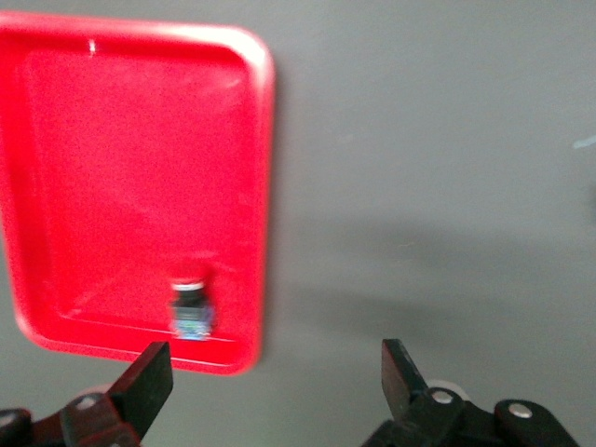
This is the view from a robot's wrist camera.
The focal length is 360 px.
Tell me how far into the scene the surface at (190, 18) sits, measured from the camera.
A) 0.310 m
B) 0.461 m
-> A
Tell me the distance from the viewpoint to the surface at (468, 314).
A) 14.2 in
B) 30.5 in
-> A
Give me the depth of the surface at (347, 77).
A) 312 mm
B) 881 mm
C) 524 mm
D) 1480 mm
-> A
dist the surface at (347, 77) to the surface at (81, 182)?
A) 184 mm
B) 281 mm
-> B
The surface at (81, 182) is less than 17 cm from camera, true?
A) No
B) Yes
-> A
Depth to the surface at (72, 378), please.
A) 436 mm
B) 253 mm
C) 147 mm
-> A
